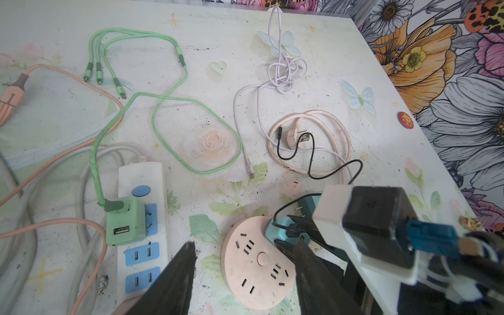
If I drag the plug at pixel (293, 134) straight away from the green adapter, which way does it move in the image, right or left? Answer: Right.
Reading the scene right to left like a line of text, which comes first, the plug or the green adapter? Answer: The plug.
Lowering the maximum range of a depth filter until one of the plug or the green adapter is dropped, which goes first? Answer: The plug.
